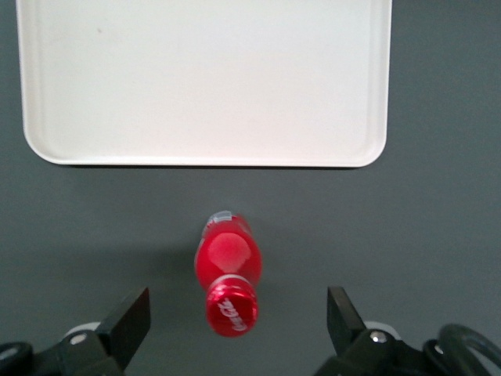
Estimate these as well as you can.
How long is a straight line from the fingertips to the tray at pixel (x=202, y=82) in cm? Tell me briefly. It measures 23.6 cm.
